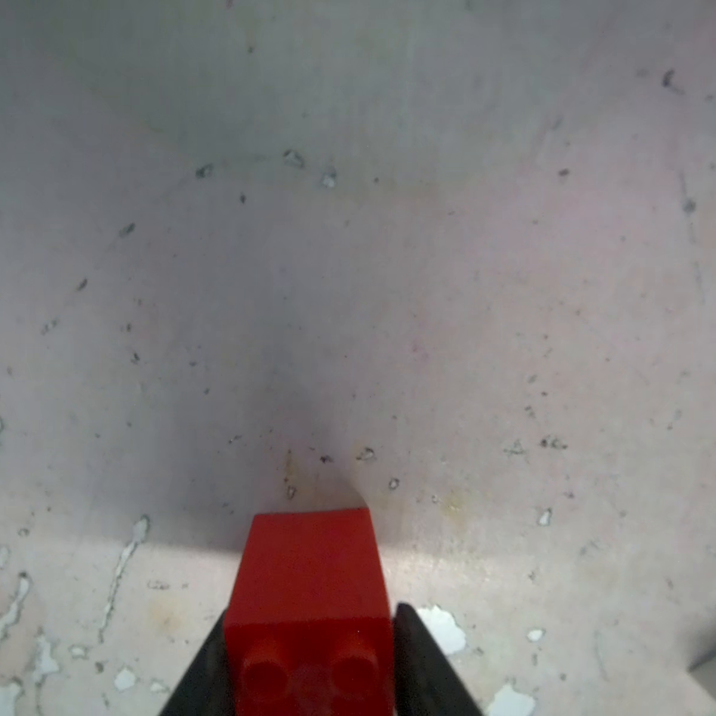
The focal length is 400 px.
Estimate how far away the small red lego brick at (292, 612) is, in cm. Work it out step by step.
True size ~ 3.0 cm
Edge pixels: (226, 614), (389, 611)
Apparent size = sqrt((389 - 226)**2 + (614 - 611)**2) = 163 px
Distance from the camera = focal length * true size / apparent size = 400 * 3.0 / 163 = 7.4 cm
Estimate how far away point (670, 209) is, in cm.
9.2
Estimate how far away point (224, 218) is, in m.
0.093
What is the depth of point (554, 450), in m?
0.104
